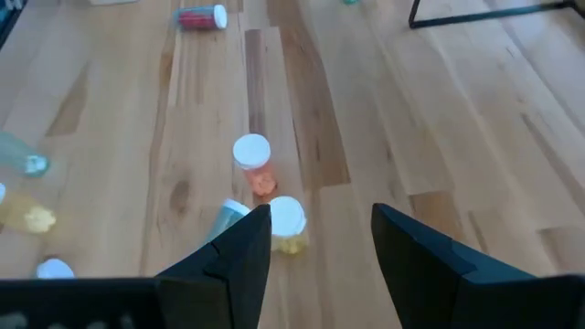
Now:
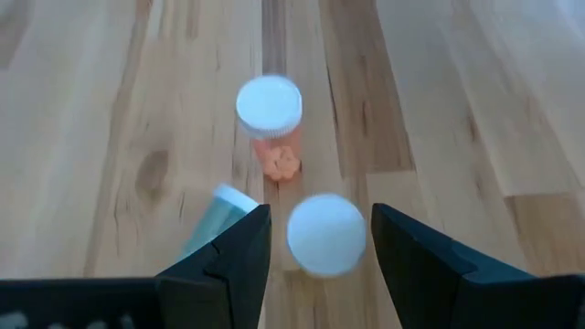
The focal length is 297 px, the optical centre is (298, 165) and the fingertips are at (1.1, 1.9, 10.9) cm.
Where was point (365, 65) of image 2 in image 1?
[318, 115]
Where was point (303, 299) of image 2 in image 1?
[281, 269]
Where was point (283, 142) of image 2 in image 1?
[264, 170]
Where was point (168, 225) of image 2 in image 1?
[191, 230]
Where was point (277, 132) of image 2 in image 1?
[257, 165]
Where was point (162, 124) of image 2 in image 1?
[183, 164]
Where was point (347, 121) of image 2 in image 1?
[306, 154]
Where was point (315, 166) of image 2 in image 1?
[286, 185]
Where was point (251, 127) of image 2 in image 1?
[243, 164]
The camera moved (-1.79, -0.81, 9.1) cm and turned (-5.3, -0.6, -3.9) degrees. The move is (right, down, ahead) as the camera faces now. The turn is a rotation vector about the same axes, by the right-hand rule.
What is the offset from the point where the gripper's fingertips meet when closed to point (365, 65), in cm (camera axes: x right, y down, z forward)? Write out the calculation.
In image 1: (318, 115)
Lens distortion: small
With the camera's turn undone = (318, 115) rotated by (5.3, 0.6, 3.9) degrees = (326, 88)
Parallax in x = 326 − 365 = -39 px
Pixels from centre = 326 − 298 = 28 px
Depth = (focal length × move right − pixels from centre × move ahead) ÷ parallax = (297 × (-1.79) − 28 × 9.1) ÷ (-39) = (-531.63 − 254.8) ÷ (-39) = -786.43 ÷ (-39) = 20.2 cm
Right of the camera = (x − centre x) × depth ÷ focal length = (365 − 298) × 20.2 ÷ 297 = 4.6 cm
Down from the camera = (y − centre y) × depth ÷ focal length = (65 − 165) × 20.2 ÷ 297 = -6.8 cm
From the fingertips = (right, down, depth) − fingertips = (4.6, -6.8, 20.2) − (1.1, 1.9, 10.9) = (3.5, -8.7, 9.3) cm
Between the fingers? no
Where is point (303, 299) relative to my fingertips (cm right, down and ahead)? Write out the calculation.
In image 1: (281, 269)
Lens distortion: small
With the camera's turn undone = (281, 269) rotated by (5.3, 0.6, 3.9) degrees = (279, 238)
Parallax in y = 238 − 299 = -61 px
Pixels from centre = 238 − 165 = 73 px
Depth = (focal length × move down − pixels from centre × move ahead) ÷ parallax = (297 × (-0.81) − 73 × 9.1) ÷ (-61) = (-240.57 − 664.3) ÷ (-61) = -904.87 ÷ (-61) = 14.8 cm
Right of the camera = (x − centre x) × depth ÷ focal length = (303 − 298) × 14.8 ÷ 297 = 0.2 cm
Down from the camera = (y − centre y) × depth ÷ focal length = (299 − 165) × 14.8 ÷ 297 = 6.7 cm
From the fingertips = (right, down, depth) − fingertips = (0.2, 6.7, 14.8) − (1.1, 1.9, 10.9) = (-0.9, 4.8, 3.9) cm
Between the fingers? no
